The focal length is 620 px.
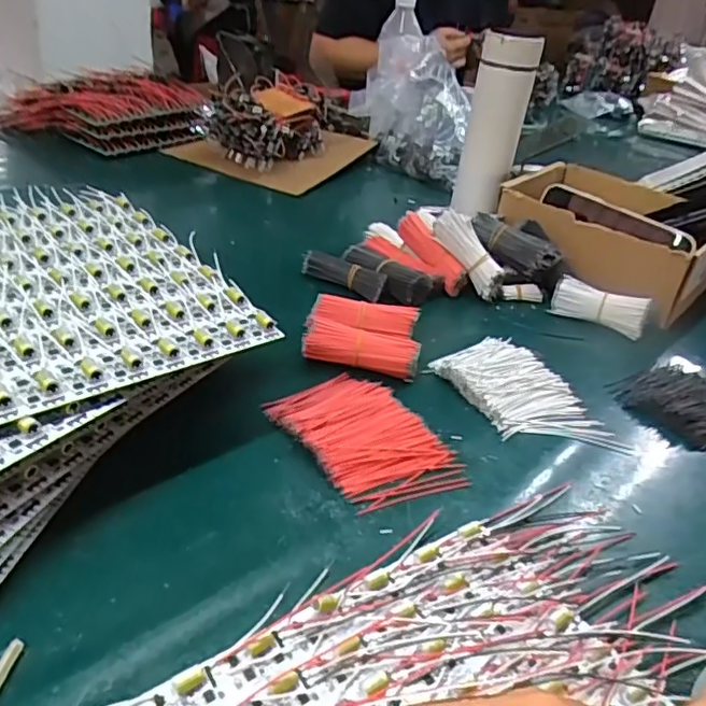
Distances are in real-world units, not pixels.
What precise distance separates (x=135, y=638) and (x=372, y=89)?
34.41 inches

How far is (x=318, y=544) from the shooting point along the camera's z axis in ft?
1.151

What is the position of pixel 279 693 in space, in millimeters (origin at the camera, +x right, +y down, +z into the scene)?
(-33, 150, 272)

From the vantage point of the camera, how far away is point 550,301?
0.643 m

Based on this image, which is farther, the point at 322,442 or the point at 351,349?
the point at 351,349

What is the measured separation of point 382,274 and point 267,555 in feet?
1.105

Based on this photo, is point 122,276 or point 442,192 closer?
point 122,276

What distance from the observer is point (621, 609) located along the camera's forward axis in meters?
0.335

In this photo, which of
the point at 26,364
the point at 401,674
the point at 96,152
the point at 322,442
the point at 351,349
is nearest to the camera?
the point at 401,674

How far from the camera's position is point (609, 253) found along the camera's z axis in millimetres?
615

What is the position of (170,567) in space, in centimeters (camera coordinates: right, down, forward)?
(-9.6, 11.3, 32.4)

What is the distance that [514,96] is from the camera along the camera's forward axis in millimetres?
739

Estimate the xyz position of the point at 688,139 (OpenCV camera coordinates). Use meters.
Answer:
(0.783, -0.499, 1.440)

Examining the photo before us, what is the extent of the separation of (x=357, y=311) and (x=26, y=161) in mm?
594

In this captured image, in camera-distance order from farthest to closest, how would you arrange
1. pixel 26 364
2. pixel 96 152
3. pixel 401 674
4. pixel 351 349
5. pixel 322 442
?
pixel 96 152 > pixel 351 349 > pixel 322 442 > pixel 26 364 > pixel 401 674

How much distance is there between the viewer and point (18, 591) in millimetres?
300

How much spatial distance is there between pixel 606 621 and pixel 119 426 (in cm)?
28.9

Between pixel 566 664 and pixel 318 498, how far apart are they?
160 mm

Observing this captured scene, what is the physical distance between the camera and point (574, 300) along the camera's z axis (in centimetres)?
61.3

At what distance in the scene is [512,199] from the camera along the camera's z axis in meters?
0.669

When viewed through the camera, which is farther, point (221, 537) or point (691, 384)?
point (691, 384)

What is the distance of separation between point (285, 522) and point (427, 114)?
0.768m

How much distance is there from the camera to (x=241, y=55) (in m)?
1.232
